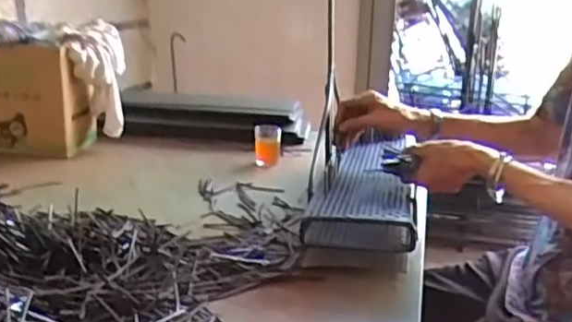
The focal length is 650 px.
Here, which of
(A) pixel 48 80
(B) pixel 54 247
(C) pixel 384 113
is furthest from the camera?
(A) pixel 48 80

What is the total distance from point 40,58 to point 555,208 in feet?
3.563

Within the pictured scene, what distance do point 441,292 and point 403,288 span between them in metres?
0.268

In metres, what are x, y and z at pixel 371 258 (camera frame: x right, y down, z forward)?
(0.113, 0.130, 0.862)

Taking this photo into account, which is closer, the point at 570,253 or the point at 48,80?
the point at 570,253

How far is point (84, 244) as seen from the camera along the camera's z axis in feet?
2.810

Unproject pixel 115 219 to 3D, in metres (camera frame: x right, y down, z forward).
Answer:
(-0.253, 0.086, 0.949)

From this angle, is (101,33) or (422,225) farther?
(101,33)

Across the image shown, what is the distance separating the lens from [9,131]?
145.4 cm

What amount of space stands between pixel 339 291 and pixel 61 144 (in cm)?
87.3

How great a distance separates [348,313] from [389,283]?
0.096 metres

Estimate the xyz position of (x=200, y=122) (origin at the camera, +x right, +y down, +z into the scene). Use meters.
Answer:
(-0.214, -0.096, 1.602)

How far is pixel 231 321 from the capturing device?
75.7 cm

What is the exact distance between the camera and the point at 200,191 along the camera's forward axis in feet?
4.031

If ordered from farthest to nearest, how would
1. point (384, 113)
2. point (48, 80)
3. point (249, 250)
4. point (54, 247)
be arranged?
point (48, 80) → point (384, 113) → point (249, 250) → point (54, 247)

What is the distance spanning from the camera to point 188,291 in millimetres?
806

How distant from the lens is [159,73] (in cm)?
280.5

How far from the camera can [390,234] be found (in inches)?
33.73

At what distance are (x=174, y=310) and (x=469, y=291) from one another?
55.4 cm

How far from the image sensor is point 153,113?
159.8 centimetres

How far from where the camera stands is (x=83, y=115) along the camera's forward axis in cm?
150.0

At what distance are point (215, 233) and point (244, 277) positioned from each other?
15.7 cm
